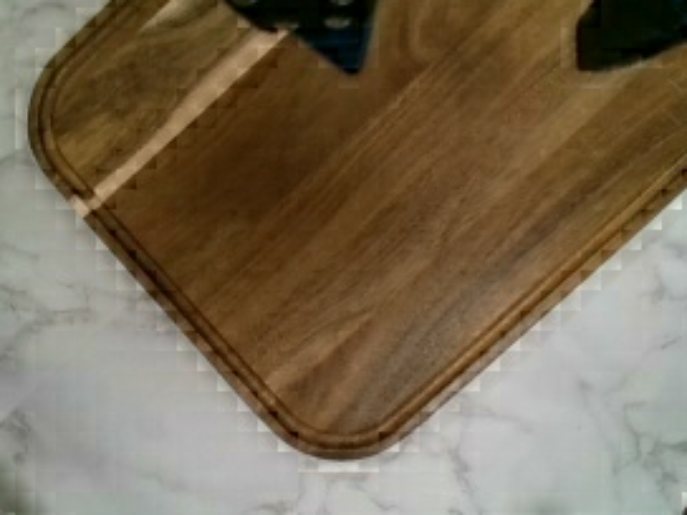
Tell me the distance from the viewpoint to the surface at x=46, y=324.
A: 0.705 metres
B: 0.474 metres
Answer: B
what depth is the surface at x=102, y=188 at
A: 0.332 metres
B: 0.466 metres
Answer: B
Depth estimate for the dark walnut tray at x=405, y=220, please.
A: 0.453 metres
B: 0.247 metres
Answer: A
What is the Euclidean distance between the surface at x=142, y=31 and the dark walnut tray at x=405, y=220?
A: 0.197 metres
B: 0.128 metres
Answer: A
